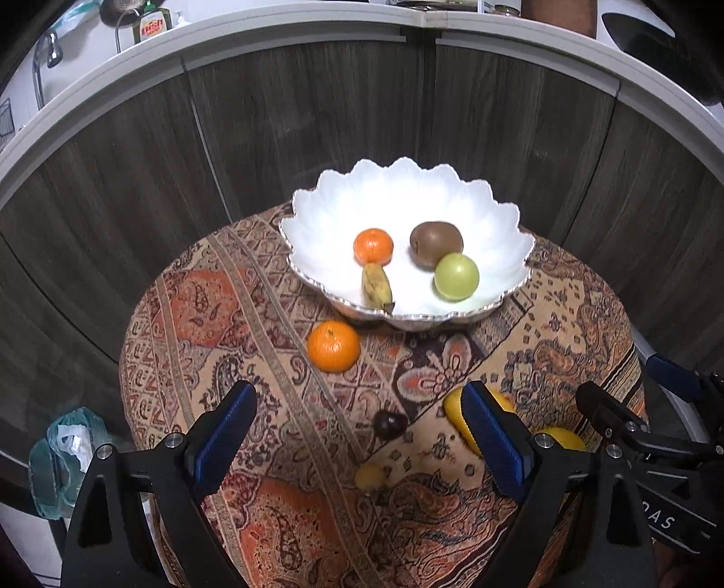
| sensor-to-pixel 178,201 distance | 35.7 centimeters |
| pixel 311,341 depth from viewpoint | 24.2 centimeters |
| pixel 575,351 observed depth | 24.6 centimeters |
| true distance pixel 575,351 to pixel 260,429 | 34.3 centimeters |
| pixel 311,341 → pixel 178,201 length | 33.9 centimeters |
| pixel 293,313 depth estimate | 29.7 centimeters |
